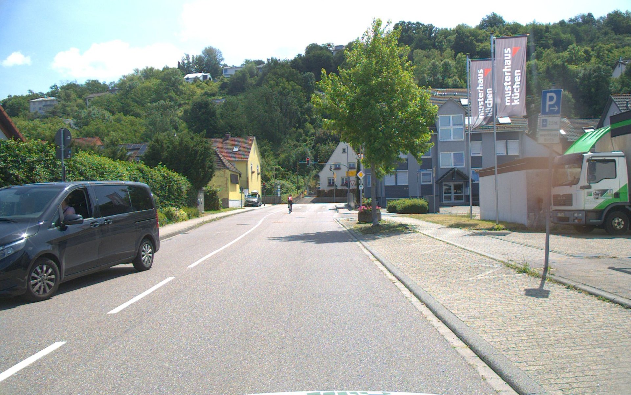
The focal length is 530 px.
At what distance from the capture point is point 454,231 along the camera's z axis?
1829 centimetres

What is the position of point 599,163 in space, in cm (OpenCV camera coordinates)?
(967, -103, 1840)

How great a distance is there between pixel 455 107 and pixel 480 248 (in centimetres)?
4375

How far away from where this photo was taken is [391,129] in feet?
69.5

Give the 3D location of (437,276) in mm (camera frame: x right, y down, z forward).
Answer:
(2134, 1424, 9665)

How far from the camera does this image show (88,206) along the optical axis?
35.9ft

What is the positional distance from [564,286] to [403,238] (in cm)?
946

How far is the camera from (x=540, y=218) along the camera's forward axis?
65.2ft

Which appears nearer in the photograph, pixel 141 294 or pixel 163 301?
pixel 163 301

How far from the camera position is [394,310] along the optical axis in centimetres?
704

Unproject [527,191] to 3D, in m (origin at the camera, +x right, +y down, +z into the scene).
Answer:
(7.79, -0.11, 19.93)

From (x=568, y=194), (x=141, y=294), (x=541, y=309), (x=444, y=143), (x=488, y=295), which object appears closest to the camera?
(x=541, y=309)

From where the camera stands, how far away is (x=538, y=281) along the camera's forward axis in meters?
8.53

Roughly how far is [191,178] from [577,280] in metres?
34.7

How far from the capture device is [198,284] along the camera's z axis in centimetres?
913

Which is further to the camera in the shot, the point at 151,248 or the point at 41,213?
the point at 151,248

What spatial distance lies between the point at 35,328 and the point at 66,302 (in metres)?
1.88

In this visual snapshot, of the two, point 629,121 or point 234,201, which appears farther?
point 234,201

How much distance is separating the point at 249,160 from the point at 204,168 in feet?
114

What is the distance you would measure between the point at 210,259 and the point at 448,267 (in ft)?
18.4

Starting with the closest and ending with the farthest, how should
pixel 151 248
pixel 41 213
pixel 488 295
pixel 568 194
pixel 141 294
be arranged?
pixel 488 295, pixel 141 294, pixel 41 213, pixel 151 248, pixel 568 194

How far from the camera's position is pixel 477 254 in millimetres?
11980

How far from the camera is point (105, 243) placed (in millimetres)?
9736
